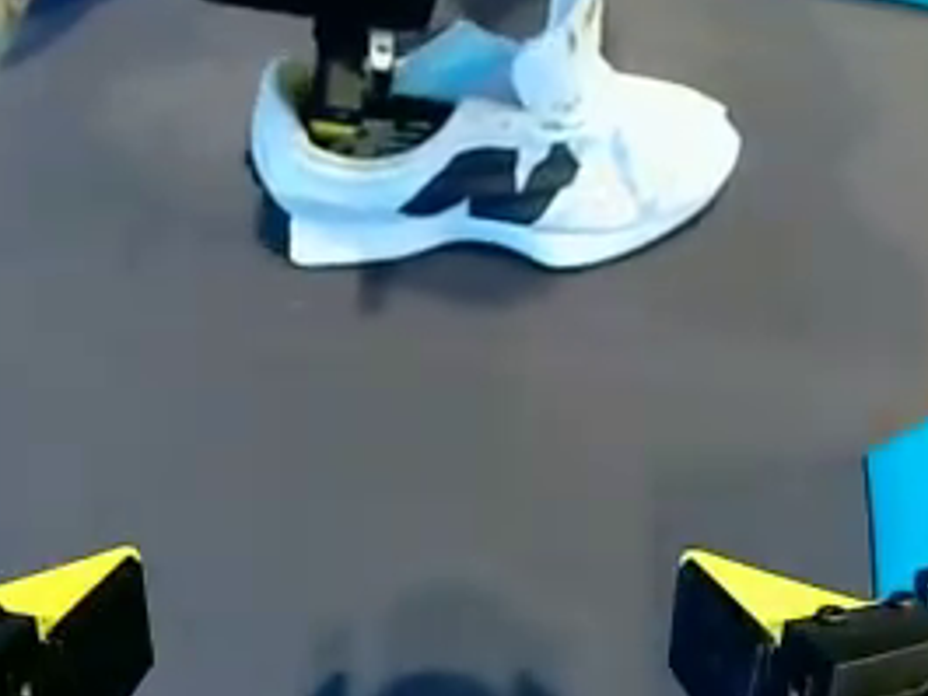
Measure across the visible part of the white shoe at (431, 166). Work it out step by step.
True span ≈ 24.9 cm
Edges: (276, 226), (655, 80)
Span in pixels = √((655 - 276)² + (226 - 80)²) = 406 px
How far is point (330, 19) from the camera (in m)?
0.29
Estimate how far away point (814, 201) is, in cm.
45.2
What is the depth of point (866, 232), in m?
0.44
